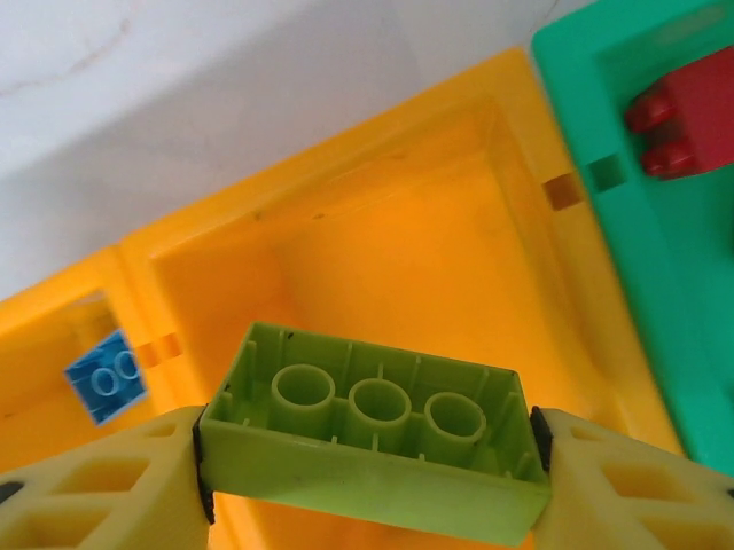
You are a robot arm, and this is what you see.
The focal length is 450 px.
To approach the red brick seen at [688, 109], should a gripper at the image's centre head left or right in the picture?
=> right
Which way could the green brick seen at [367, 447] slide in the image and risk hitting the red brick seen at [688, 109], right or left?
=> right
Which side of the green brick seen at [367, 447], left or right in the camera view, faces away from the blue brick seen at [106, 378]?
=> right
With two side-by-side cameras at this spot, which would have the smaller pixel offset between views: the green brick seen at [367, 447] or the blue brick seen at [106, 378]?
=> the blue brick
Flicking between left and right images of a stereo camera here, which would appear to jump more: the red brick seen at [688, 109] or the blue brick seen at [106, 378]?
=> the red brick
